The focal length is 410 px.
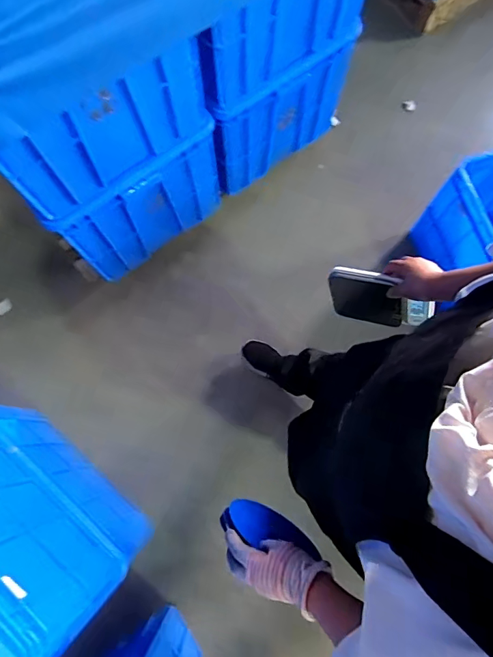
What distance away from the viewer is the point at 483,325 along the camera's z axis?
296 millimetres

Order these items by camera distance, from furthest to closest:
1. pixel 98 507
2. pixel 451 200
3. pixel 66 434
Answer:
1. pixel 66 434
2. pixel 451 200
3. pixel 98 507

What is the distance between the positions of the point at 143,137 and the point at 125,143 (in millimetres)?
45

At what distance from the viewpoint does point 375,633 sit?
0.236m

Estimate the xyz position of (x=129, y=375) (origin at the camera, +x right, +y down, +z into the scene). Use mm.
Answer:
(-397, 161, 1399)

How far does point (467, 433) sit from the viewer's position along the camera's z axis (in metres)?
0.223

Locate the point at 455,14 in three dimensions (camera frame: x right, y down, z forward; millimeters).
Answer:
(876, -1321, 1733)

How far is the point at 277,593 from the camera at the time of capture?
1.785 ft

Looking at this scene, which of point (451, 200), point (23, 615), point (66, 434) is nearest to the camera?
point (23, 615)

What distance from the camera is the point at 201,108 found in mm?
996

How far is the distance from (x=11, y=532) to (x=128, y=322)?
0.776m

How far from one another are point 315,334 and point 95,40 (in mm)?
1007

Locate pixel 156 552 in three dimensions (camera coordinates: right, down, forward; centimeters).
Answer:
(-27.7, 68.6, 126.2)

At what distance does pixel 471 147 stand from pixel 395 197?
36.4 cm

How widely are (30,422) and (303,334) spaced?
0.896 m

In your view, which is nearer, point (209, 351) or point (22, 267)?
point (209, 351)

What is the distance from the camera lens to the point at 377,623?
23.9 centimetres

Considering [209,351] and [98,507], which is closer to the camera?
[98,507]

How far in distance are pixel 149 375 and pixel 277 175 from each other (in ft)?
2.951

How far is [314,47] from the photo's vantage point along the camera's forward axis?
3.463 ft

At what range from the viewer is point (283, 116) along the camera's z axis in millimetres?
1224

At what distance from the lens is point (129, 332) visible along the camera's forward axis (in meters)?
1.403

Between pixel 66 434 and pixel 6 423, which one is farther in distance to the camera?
pixel 66 434
